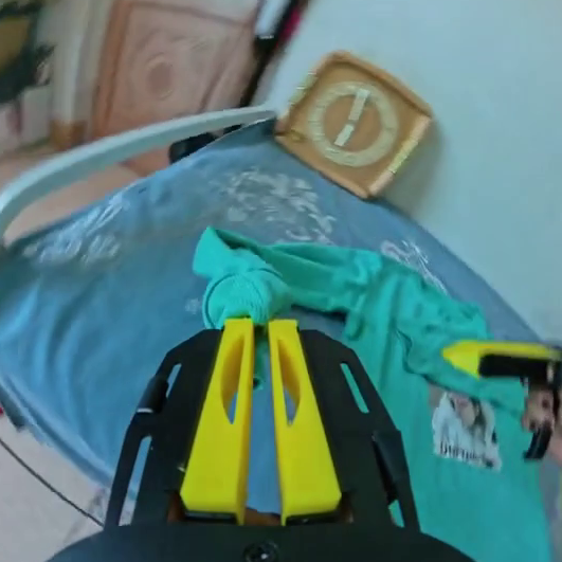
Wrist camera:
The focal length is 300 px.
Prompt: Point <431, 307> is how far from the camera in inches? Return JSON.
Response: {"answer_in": 29.3}

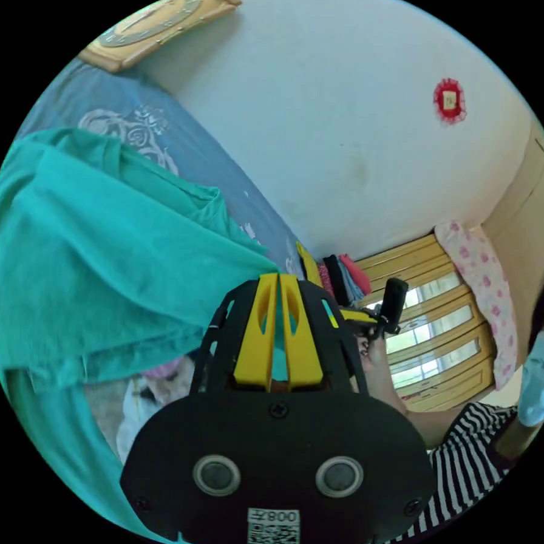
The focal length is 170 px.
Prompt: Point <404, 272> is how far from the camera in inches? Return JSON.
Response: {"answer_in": 61.5}

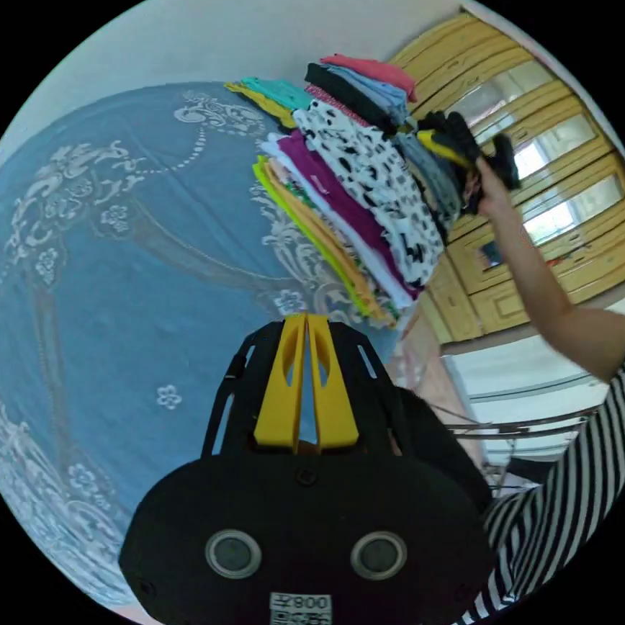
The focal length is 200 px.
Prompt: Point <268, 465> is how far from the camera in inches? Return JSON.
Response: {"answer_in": 1.8}

